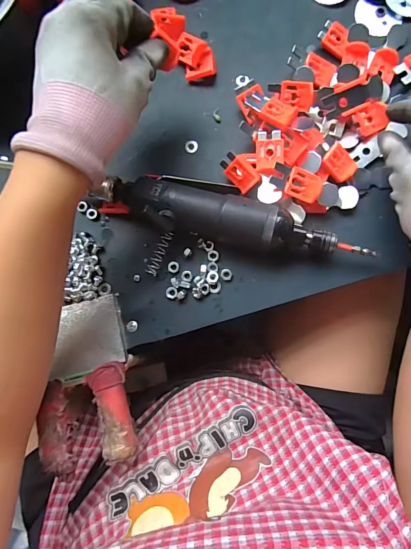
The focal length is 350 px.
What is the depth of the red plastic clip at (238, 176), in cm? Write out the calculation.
Endpoints: (242, 153), (242, 194)
True size ~ 3.7 cm
Size in the image = 194 - 153 = 41 px
Depth = focal length * true size / size in the image = 350 * 3.7 / 41 = 31.6 cm
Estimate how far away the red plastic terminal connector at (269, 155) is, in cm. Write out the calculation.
Endpoints: (272, 131), (272, 173)
True size ~ 3.7 cm
Size in the image = 173 - 131 = 42 px
Depth = focal length * true size / size in the image = 350 * 3.7 / 42 = 30.8 cm
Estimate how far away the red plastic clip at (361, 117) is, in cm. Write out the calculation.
Endpoints: (345, 123), (386, 104)
True size ~ 4.1 cm
Size in the image = sqrt((386 - 345)**2 + (123 - 104)**2) = 45 px
Depth = focal length * true size / size in the image = 350 * 4.1 / 45 = 31.9 cm
